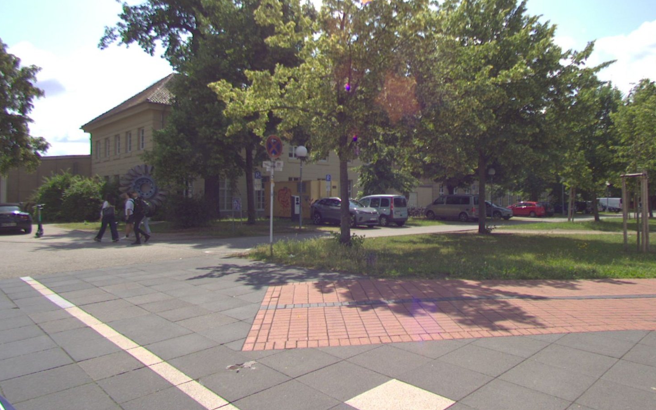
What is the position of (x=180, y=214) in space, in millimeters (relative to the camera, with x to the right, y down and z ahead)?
(-6707, 417, 21056)

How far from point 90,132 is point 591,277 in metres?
42.5

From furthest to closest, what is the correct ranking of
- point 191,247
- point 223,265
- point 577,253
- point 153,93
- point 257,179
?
point 153,93
point 257,179
point 191,247
point 577,253
point 223,265

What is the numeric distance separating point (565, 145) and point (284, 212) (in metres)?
20.9

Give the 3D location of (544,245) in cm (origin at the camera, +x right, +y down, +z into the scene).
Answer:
(688, 124, 1383)

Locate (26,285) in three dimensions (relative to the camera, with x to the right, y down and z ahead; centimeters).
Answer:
(-526, 136, 831)

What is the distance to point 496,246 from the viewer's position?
13.1 meters

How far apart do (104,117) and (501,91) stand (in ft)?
124

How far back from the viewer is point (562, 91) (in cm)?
1426

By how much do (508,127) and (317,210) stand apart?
1426 cm

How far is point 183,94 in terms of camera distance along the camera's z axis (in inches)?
855

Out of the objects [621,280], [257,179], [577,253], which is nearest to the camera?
[621,280]

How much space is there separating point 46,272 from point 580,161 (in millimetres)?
15173

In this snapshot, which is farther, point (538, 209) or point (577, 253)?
point (538, 209)

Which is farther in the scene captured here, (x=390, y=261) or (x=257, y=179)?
(x=257, y=179)

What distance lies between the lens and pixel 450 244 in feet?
44.3

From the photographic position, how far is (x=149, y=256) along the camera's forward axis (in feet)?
40.0

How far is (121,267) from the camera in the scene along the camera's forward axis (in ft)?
33.4

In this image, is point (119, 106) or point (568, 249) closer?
point (568, 249)

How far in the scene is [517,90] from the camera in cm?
1364

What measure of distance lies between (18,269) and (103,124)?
101 ft

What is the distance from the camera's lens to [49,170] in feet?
132

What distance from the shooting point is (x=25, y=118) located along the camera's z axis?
78.9ft
